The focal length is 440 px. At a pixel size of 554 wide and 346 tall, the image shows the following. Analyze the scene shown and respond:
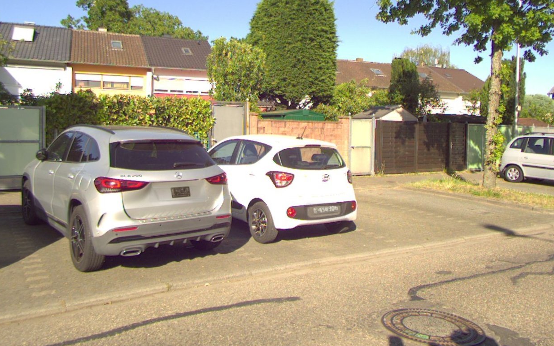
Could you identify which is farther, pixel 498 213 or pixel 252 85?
pixel 252 85

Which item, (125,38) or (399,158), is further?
(125,38)

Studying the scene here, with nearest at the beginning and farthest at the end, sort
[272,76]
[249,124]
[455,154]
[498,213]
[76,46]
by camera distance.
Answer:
[498,213] → [249,124] → [455,154] → [272,76] → [76,46]

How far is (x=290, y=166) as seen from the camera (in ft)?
20.5

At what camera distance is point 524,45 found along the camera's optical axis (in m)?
13.2

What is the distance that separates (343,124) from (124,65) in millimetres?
19093

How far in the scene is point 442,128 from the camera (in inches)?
690

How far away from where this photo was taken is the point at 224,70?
16545mm

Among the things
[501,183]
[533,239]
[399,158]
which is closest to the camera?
[533,239]

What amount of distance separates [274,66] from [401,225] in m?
13.9

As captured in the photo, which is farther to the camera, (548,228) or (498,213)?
(498,213)

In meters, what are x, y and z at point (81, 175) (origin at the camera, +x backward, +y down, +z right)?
(-4.75, 0.02, -2.16)

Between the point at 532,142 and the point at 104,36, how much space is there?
27.0 m

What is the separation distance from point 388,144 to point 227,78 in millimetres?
6195

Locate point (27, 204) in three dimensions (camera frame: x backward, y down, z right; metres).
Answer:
(-6.71, 0.48, -3.92)

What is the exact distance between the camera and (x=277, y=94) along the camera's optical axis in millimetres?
22117

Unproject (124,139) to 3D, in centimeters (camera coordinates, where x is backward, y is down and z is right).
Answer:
(-484, -37, -172)

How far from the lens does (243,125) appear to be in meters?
12.4

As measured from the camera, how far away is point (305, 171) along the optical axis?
6293mm

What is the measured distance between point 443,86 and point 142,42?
28.4 meters

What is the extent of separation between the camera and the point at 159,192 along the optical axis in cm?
496

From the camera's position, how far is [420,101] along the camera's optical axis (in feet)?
64.0

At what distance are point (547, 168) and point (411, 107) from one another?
6.69 metres
